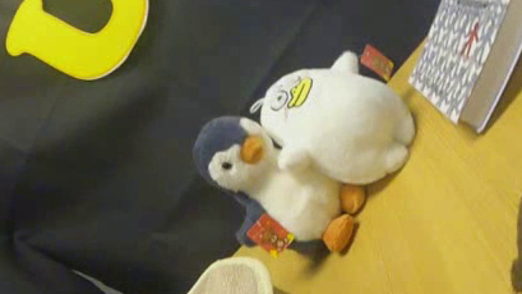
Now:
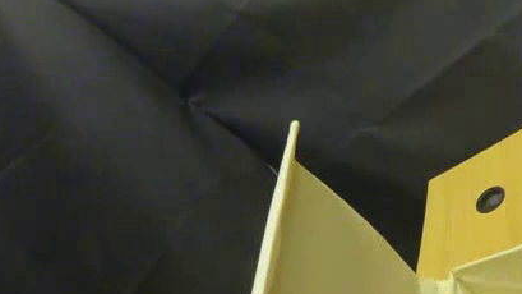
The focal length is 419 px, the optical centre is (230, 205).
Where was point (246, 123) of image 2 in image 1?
[61, 249]
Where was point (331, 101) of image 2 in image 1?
[118, 218]
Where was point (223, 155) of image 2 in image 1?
[51, 281]
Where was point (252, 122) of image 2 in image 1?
[65, 247]
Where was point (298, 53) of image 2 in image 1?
[80, 179]
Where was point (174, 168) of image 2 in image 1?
out of view
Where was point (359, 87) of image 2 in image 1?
[136, 199]
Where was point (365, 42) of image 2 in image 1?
[129, 159]
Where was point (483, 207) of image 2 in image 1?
hidden
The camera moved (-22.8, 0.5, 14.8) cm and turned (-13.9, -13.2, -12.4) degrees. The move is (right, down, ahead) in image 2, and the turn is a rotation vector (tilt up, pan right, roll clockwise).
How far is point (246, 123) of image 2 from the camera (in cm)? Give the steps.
In image 1: (61, 249)
Lens distortion: too large to triangulate
Depth by eye ≈ 97.2 cm
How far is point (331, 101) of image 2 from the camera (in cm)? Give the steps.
In image 1: (118, 218)
Lens distortion: too large to triangulate
Depth by eye ≈ 84.8 cm
